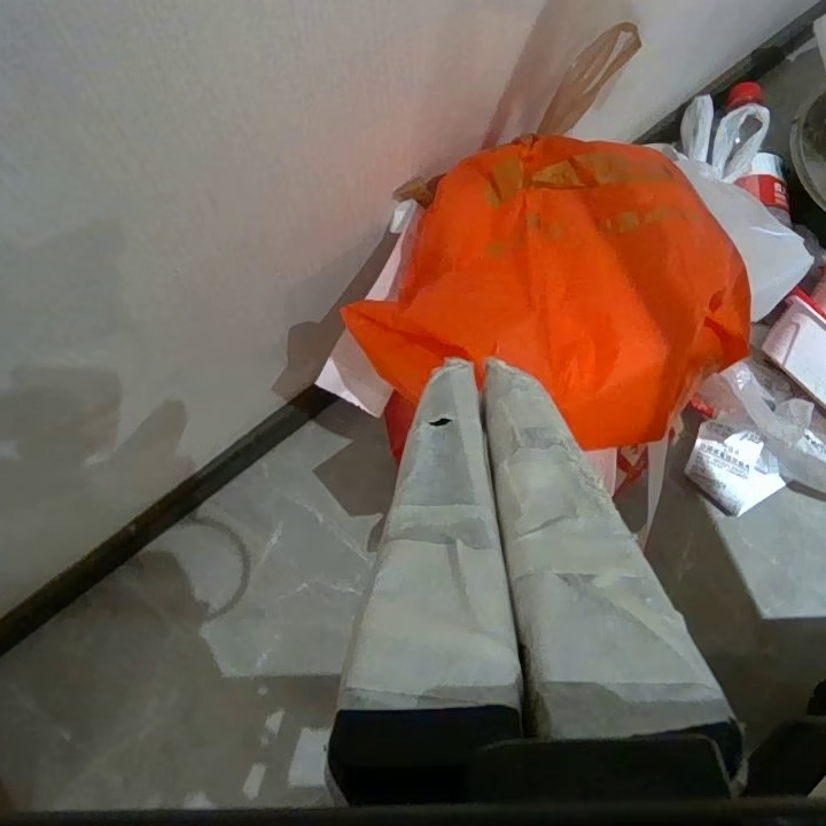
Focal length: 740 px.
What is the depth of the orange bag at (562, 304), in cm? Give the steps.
Real size ≈ 19.5 cm
Endpoints: (439, 183), (674, 415)
Apparent size = √((674 - 439)² + (415 - 183)²) = 330 px
Depth = focal length · real size / apparent size = 740 · 19.5 / 330 = 43.7 cm
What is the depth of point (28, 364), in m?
0.376
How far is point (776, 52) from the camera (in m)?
0.777
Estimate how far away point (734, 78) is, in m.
0.755
